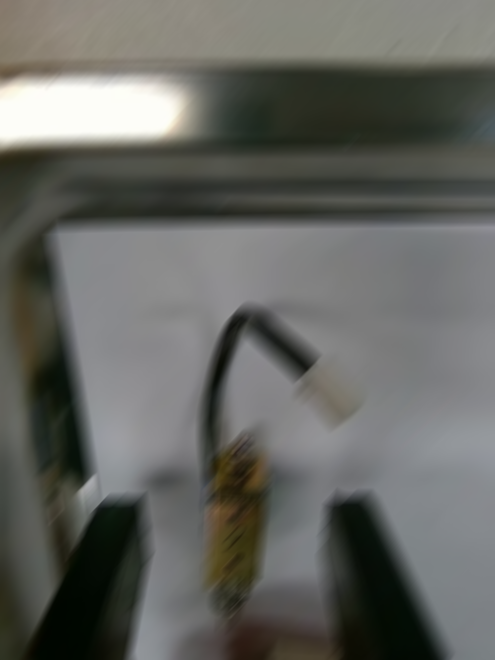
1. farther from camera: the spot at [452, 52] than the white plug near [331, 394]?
Yes.
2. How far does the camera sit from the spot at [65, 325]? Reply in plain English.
The range from the camera to the spot at [65, 325] is 10 centimetres.
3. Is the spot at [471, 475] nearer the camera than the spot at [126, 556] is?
No.
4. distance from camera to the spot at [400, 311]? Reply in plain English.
Seen from the camera, the spot at [400, 311] lies at a depth of 10 centimetres.
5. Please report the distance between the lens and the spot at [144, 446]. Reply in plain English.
Relative to the camera, the spot at [144, 446] sits at a depth of 11 centimetres.
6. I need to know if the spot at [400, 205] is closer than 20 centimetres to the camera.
Yes.
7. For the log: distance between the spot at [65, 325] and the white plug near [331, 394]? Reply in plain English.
The spot at [65, 325] and the white plug near [331, 394] sit about 7 centimetres from each other.
